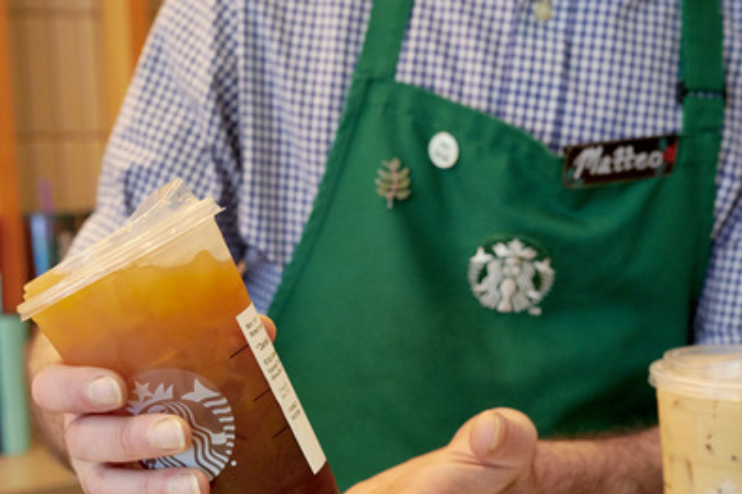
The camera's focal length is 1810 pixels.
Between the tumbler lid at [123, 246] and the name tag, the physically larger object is the tumbler lid.
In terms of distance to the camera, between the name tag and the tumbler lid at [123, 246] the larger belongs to the name tag.
